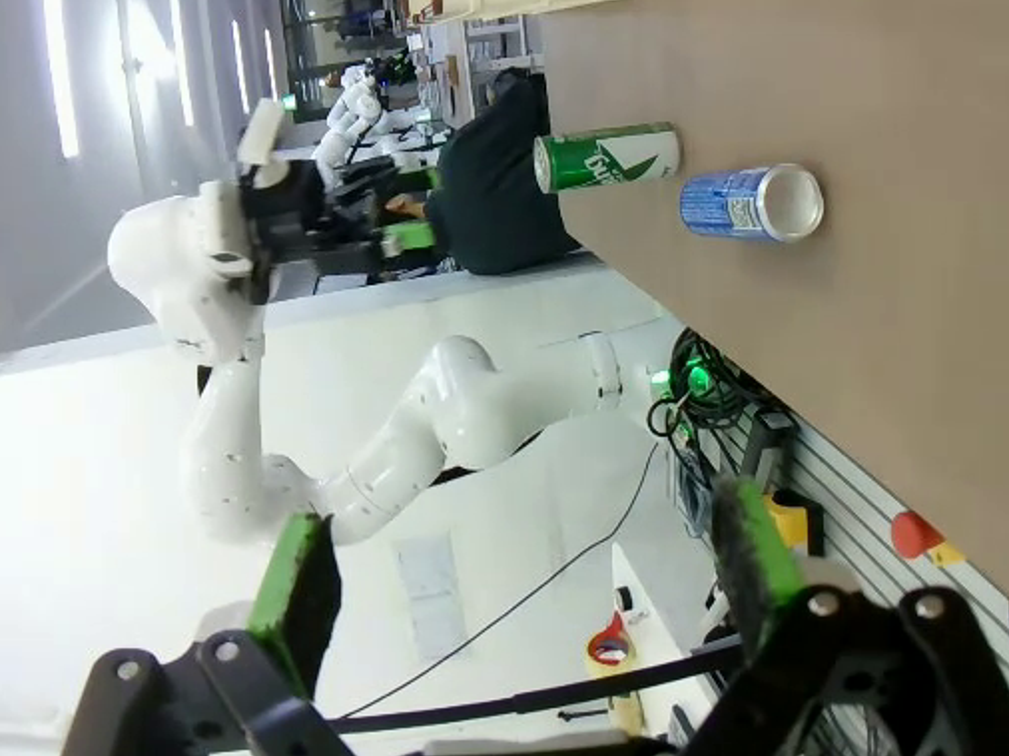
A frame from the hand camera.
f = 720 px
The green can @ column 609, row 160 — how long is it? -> 0.140 m, roughly.
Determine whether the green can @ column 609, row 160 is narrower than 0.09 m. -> Yes
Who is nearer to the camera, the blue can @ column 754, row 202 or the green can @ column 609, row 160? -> That's the blue can.
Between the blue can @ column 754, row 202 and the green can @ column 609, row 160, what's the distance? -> I get 0.213 m.
